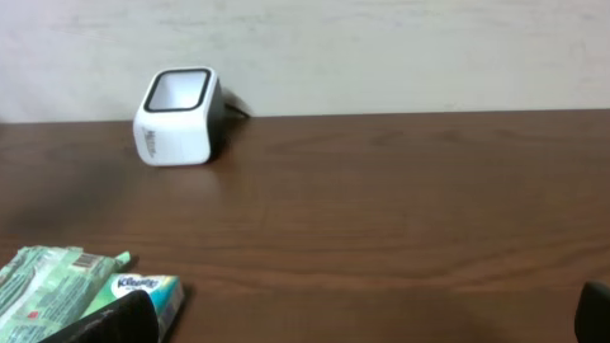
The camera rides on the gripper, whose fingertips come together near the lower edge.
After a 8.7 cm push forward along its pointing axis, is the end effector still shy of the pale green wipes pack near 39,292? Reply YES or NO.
YES
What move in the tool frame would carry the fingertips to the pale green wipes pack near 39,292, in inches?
Shift 8.8 in to the left, 4.8 in down and 6.0 in forward.
